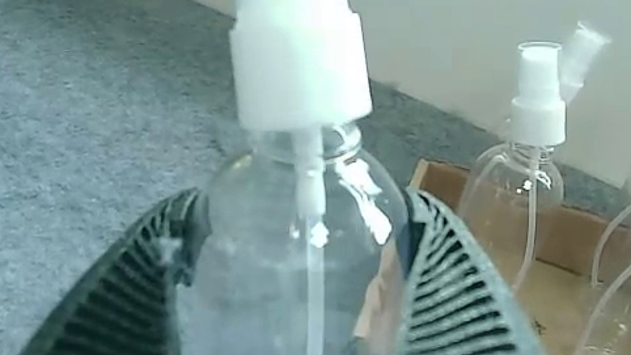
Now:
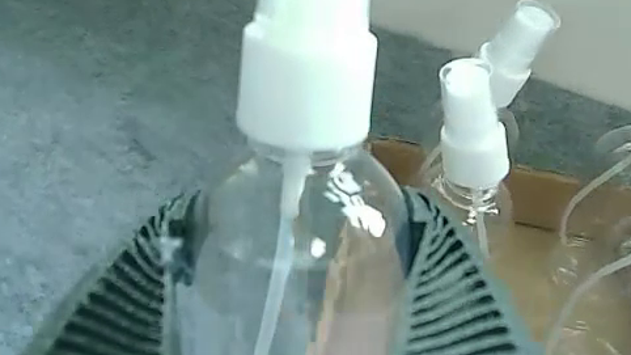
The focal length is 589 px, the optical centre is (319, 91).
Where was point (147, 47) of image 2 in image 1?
[229, 83]
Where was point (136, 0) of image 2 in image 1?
[223, 51]
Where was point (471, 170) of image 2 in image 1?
[536, 129]
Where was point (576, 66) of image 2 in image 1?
[609, 157]
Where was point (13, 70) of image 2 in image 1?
[116, 77]
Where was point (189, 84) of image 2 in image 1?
hidden
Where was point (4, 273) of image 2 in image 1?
[93, 211]
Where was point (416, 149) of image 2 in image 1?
[467, 175]
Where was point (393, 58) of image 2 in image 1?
[442, 128]
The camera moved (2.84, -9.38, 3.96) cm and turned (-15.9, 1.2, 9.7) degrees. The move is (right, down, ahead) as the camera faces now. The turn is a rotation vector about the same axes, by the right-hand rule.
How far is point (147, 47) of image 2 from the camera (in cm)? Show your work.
Match in image 1: (229, 83)
Lens distortion: small
With the camera's turn undone = (229, 83) rotated by (15.9, -1.2, -9.7) degrees = (198, -68)
Shift in y = -68 - 47 = -115 px
Pixels from centre = -68 - 91 = -159 px
Depth = (focal length × move down - pixels from centre × move ahead) / shift = (589 × (-9.38) - (-159) × 3.96) / (-115) = (-5524.82 - (-629.64)) / (-115) = -4895.18 / (-115) = 42.6 cm
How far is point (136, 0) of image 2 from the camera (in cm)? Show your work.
Match in image 1: (223, 51)
Lens distortion: small
With the camera's turn undone = (223, 51) rotated by (15.9, -1.2, -9.7) degrees = (184, -101)
Shift in y = -101 - 0 = -101 px
Pixels from centre = -101 - 91 = -192 px
Depth = (focal length × move down - pixels from centre × move ahead) / shift = (589 × (-9.38) - (-192) × 3.96) / (-101) = (-5524.82 - (-760.32)) / (-101) = -4764.5 / (-101) = 47.2 cm
